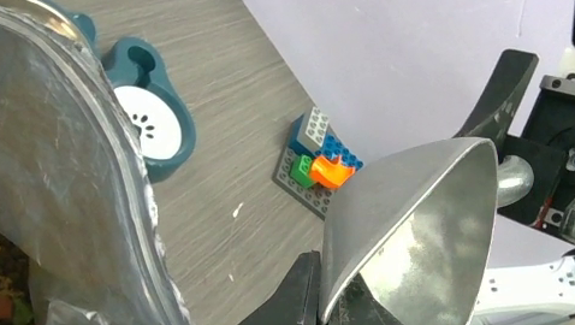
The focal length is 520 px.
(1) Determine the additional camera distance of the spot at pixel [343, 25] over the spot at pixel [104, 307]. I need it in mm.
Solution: 611
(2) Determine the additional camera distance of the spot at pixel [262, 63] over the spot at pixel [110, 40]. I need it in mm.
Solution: 186
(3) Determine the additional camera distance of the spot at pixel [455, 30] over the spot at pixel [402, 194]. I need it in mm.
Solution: 617
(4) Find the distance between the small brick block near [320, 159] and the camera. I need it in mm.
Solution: 726
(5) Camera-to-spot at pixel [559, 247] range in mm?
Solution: 780
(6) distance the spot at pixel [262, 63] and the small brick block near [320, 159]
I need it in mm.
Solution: 193
